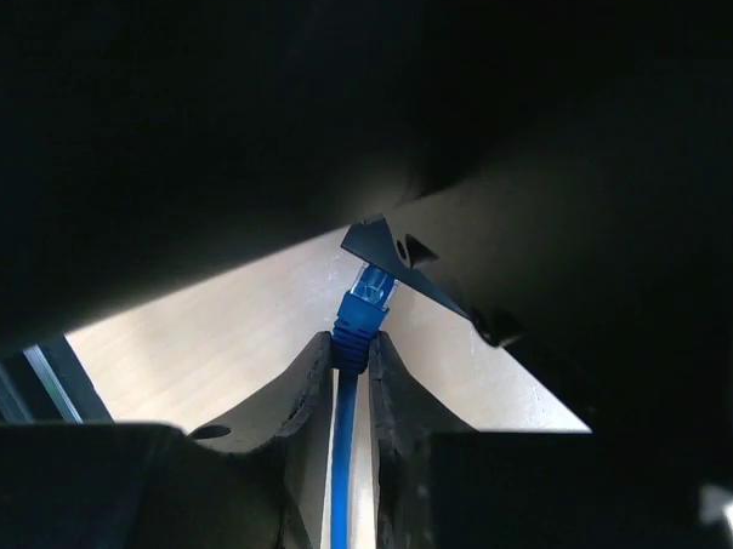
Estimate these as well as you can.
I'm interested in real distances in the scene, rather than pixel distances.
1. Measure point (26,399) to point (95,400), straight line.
~3.0 cm.
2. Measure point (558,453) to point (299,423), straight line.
~5.5 cm.
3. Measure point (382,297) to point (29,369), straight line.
~14.0 cm.
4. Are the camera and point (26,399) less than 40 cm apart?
Yes.
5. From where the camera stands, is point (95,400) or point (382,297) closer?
Point (382,297).
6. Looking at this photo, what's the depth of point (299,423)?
~8.0 cm.
